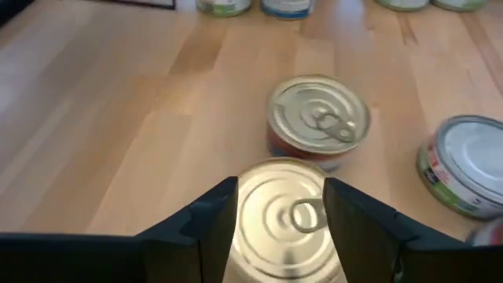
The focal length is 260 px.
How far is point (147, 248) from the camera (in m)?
0.035
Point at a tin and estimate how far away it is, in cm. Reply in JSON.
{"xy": [460, 156], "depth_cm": 19.7}
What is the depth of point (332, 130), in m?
0.197
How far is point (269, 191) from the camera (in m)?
0.170
